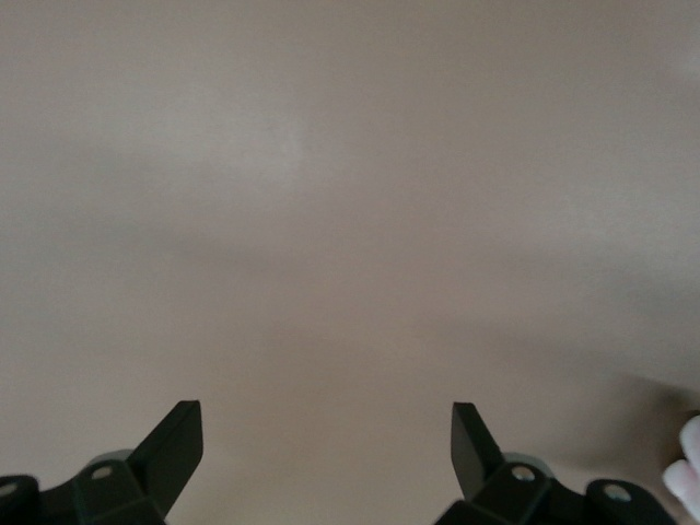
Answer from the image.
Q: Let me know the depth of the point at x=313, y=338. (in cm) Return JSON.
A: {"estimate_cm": 50.7}
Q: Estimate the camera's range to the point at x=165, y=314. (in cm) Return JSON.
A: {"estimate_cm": 53.3}
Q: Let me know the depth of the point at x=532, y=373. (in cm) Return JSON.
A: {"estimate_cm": 47.4}
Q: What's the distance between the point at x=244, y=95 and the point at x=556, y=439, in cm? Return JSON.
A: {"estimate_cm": 52.7}
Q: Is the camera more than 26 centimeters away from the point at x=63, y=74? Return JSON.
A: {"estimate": true}
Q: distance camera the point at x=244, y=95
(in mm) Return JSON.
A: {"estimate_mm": 473}
